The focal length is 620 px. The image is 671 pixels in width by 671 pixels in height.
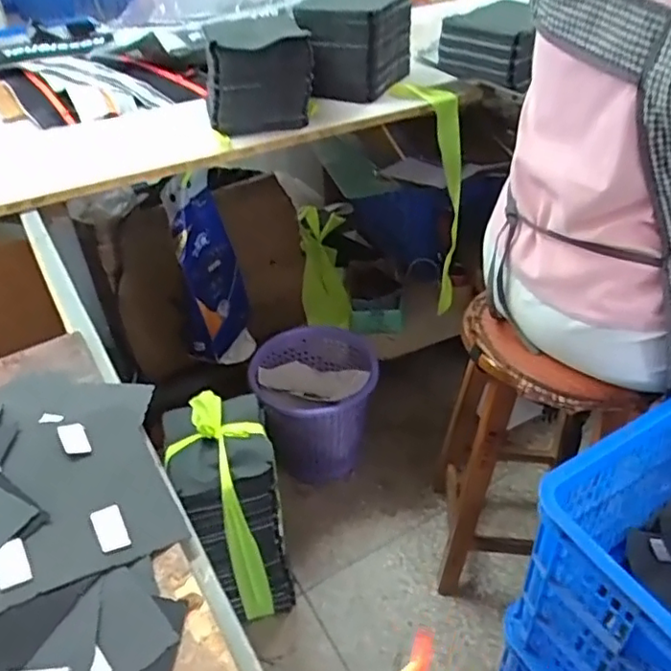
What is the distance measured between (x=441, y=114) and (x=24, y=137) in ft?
3.09

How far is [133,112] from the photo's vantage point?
1.44 meters

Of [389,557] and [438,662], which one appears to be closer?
[438,662]

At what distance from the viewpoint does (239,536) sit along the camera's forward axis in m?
1.05

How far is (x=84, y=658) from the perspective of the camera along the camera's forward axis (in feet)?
1.30

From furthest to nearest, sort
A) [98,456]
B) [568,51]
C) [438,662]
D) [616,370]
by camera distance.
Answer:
[438,662] → [616,370] → [568,51] → [98,456]

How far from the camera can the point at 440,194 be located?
1.52 meters

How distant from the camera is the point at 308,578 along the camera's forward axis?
4.252 ft

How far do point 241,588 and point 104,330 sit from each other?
0.62 metres

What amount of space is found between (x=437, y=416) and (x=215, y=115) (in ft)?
3.10

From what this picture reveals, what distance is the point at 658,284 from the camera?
71.2cm

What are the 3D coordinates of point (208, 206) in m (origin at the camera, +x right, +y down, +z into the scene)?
(-0.287, -0.291, 1.394)

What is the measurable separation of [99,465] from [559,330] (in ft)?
1.89

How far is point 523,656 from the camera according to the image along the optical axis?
0.84m

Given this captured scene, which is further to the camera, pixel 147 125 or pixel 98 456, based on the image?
pixel 147 125

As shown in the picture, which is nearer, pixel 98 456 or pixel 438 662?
pixel 98 456

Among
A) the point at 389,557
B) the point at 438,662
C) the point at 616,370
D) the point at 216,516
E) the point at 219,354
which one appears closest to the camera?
the point at 616,370

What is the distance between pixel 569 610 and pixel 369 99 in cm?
102.5

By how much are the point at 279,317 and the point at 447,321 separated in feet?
1.80

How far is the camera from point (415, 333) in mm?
1612

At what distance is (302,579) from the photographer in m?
1.29

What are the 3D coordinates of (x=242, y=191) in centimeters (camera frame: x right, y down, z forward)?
(-27.0, -41.6, 178.2)

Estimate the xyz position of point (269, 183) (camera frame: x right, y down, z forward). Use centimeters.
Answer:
(-19.5, -45.2, 183.4)
